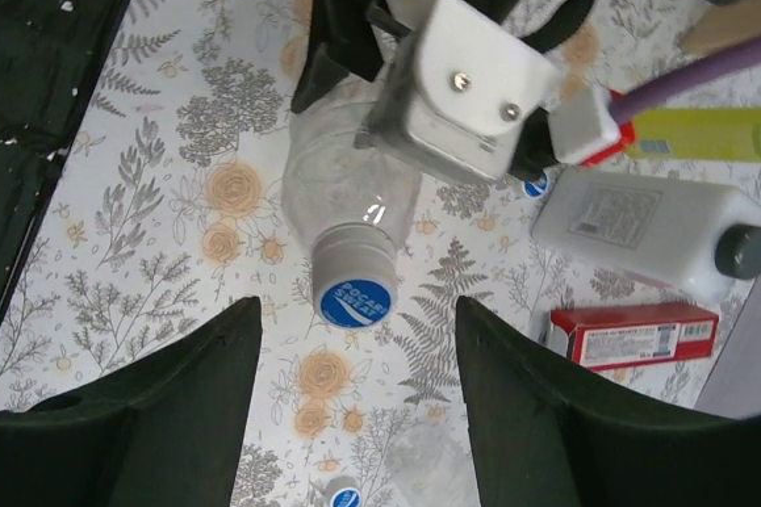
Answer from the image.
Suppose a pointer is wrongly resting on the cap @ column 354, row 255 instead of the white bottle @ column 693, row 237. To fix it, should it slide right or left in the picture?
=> right
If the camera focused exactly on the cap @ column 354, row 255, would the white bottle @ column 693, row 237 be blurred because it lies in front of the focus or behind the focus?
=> behind the focus
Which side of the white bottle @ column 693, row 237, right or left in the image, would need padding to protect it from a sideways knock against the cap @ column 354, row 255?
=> left
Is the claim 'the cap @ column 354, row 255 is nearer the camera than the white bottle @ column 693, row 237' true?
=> yes
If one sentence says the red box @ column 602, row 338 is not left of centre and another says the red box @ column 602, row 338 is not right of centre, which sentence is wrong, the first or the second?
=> the second
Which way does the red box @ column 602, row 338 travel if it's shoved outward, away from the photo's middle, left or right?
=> right
